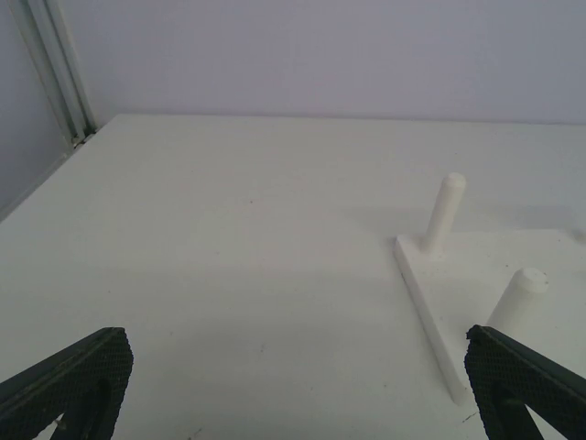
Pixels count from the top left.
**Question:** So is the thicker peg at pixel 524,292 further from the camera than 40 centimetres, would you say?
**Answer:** no

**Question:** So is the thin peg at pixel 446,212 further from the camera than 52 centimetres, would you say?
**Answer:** no

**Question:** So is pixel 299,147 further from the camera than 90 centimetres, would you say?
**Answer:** no

